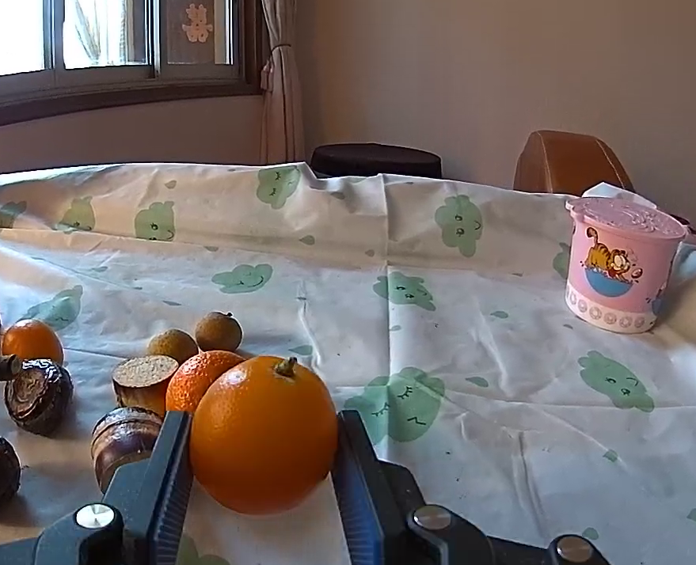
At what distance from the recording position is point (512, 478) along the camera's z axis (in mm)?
196

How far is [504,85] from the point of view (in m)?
2.21

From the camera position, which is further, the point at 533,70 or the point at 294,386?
the point at 533,70

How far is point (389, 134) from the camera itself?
2507 millimetres

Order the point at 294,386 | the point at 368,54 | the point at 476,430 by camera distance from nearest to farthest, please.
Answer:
the point at 294,386
the point at 476,430
the point at 368,54

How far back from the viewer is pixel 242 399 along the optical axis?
101 millimetres

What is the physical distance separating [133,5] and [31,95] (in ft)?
2.17

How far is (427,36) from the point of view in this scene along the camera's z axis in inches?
88.65

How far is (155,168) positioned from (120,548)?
0.48m

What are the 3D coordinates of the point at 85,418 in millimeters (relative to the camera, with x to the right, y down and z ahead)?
(-126, 67, 204)

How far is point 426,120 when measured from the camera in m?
2.41

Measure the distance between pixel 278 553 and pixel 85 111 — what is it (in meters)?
1.64

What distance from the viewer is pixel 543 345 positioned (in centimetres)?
30.9

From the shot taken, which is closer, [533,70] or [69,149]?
[69,149]

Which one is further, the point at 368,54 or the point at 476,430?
the point at 368,54

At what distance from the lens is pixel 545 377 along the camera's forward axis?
10.78 inches

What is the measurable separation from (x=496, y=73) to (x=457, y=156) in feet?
1.59

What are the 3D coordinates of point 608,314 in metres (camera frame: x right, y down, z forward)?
(0.202, 0.022, 0.335)

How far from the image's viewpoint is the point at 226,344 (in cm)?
26.3

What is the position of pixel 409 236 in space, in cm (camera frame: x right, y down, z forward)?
(5.5, -4.1, 42.7)

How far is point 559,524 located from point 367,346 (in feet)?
0.51

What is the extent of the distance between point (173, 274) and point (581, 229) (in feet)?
1.06

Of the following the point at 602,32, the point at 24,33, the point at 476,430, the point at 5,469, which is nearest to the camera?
the point at 5,469
